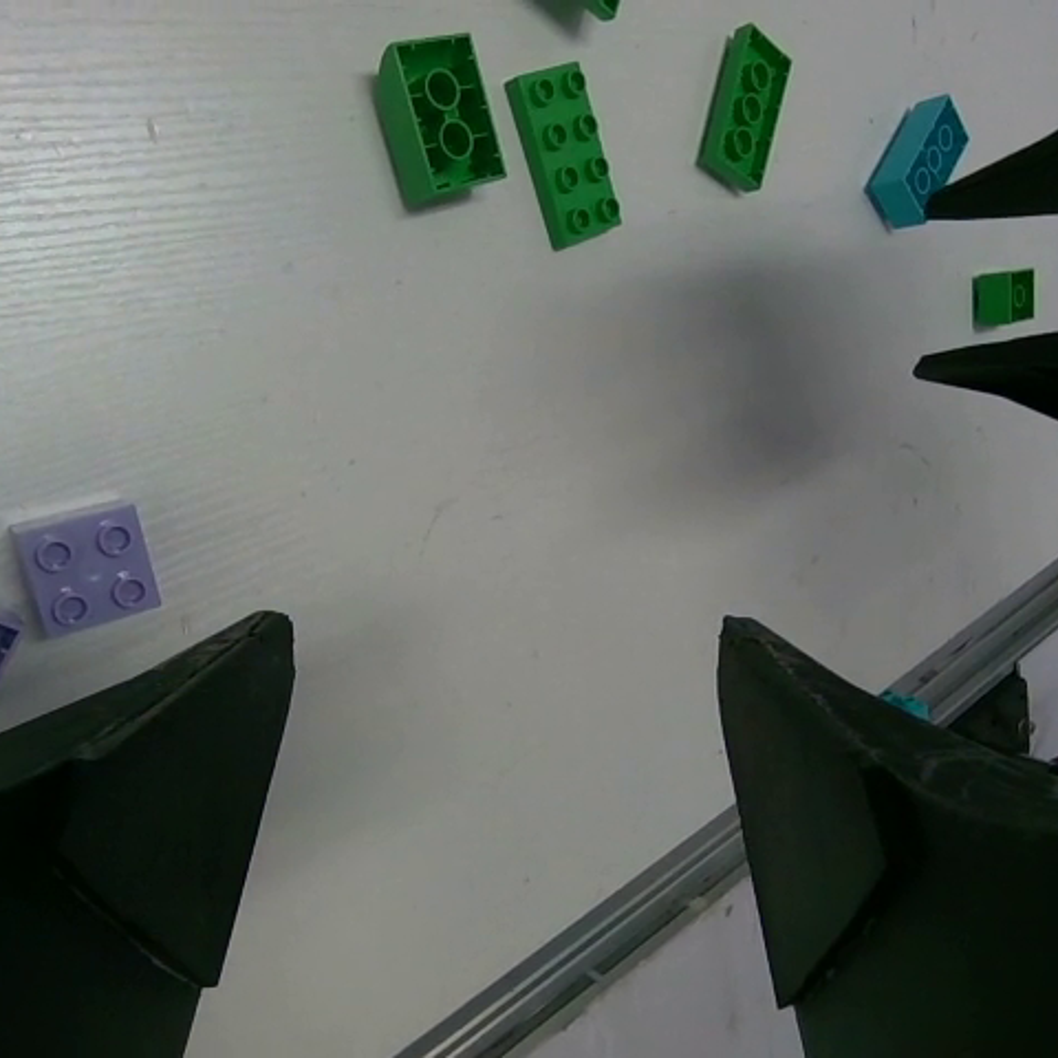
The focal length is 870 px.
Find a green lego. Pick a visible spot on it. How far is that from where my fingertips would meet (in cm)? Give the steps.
Where the fingertips would meet: pixel (501, 635), depth ≈ 14.9 cm
Green lego: pixel (433, 109), depth ≈ 28.9 cm
Forward = object depth - fingertip depth = 28.9 - 14.9 = 14.0 cm
Right of the fingertips ≈ -2.8 cm
Down from the fingertips ≈ -16.0 cm
Distance = sqrt(forward^2 + right^2 + down^2) = sqrt(14.0^2 + (-2.8)^2 + (-16.0)^2) = 21.4 cm
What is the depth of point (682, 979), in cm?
44.2
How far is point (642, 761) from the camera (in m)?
0.414
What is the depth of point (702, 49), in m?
0.381
